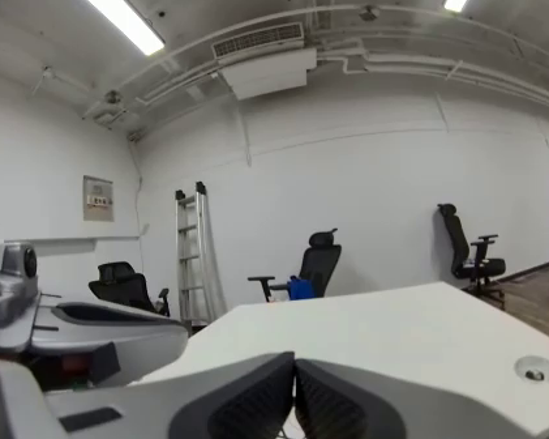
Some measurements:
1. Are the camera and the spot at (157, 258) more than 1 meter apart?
yes
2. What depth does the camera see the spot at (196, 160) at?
The spot at (196, 160) appears at a camera distance of 2.63 meters.
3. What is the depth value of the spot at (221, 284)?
From the viewpoint of this photo, the spot at (221, 284) is 2.37 meters away.
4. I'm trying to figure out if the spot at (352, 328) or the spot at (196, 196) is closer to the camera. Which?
The nearer to the camera, of the spot at (352, 328) and the spot at (196, 196), is the spot at (352, 328).
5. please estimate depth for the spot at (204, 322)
The spot at (204, 322) sits 2.18 meters from the camera.
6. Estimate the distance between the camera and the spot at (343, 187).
The camera's distance to the spot at (343, 187) comes out to 2.21 meters.
